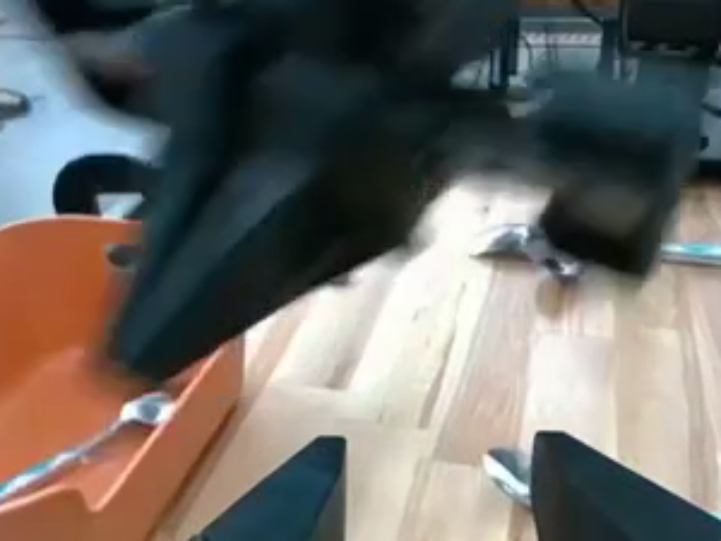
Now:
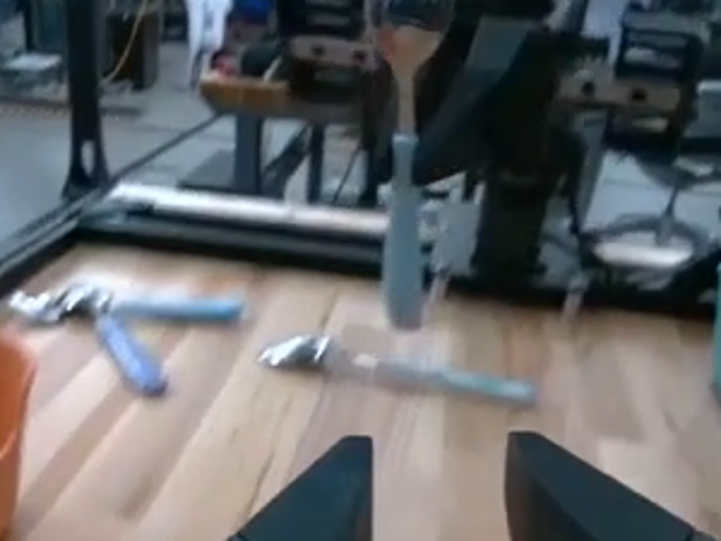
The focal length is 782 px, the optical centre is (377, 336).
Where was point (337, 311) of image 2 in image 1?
[496, 200]
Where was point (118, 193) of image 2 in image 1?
hidden
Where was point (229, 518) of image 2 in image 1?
[423, 386]
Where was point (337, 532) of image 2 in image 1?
on the gripper
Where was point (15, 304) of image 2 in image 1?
hidden
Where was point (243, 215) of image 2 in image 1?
hidden
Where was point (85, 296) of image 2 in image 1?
hidden
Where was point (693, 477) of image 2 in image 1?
out of view
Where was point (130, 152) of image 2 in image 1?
hidden
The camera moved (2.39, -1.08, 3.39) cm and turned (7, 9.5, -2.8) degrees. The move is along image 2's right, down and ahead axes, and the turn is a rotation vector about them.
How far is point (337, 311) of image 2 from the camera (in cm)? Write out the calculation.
Same point in image 1: (496, 200)
Lens distortion: small
With the camera's turn undone = (496, 200) rotated by (-7, -9.5, 2.8) degrees = (369, 301)
Parallax in x = 369 − 337 = 32 px
Pixels from centre = 369 − 377 = -8 px
Depth = (focal length × move right − pixels from centre × move ahead) ÷ parallax = (782 × 2.39 − (-8) × 3.39) ÷ 32 = (1868.98 − (-27.12)) ÷ 32 = 1896.1 ÷ 32 = 59.3 cm
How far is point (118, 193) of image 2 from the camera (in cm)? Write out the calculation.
Same point in image 1: hidden, so can't triangulate
Depth by eye ≈ 75.6 cm
